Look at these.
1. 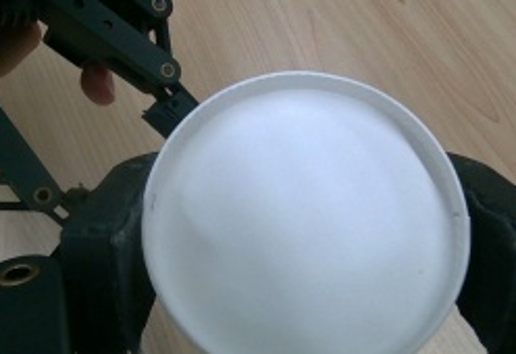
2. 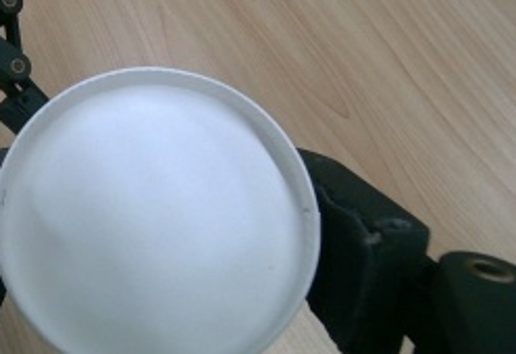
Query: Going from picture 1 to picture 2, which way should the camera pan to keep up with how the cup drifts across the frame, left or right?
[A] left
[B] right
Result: [A]
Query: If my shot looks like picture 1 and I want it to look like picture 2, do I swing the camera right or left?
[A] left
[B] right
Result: [B]
